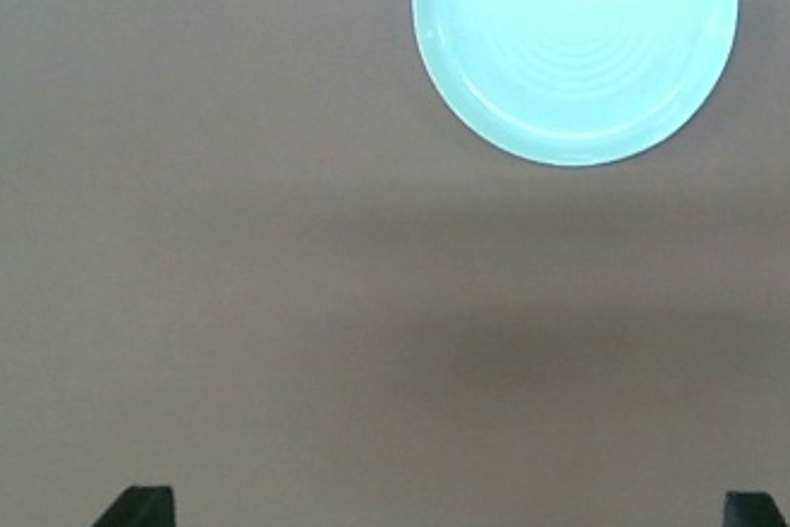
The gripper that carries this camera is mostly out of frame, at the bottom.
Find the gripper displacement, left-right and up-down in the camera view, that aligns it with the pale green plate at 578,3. right: 0.049 meters, up: 0.120 meters
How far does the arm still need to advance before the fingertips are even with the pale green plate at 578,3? 0.385 meters
